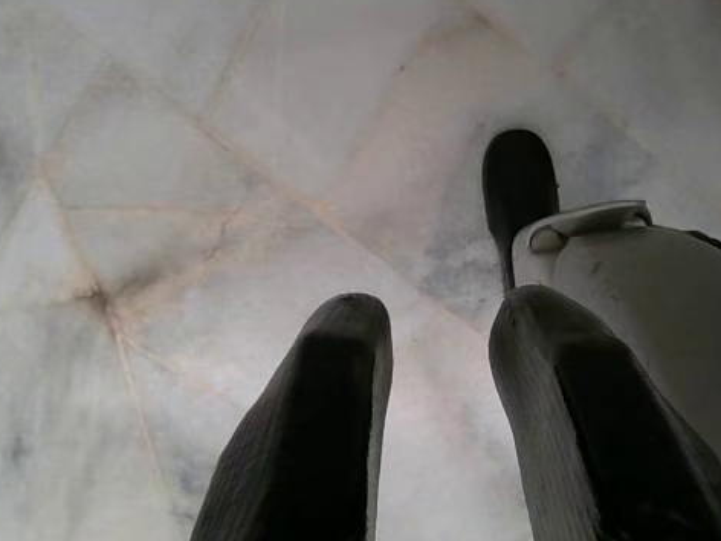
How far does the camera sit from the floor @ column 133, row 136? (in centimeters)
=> 66.2cm or so.
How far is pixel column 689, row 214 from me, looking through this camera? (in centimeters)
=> About 61.3cm.
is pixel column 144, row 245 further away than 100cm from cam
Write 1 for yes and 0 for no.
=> 0
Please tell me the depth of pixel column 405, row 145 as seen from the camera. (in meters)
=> Roughly 0.630m.
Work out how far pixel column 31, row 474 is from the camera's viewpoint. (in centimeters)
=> 76.7cm, roughly.
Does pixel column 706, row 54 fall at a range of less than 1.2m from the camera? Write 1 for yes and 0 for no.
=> 1
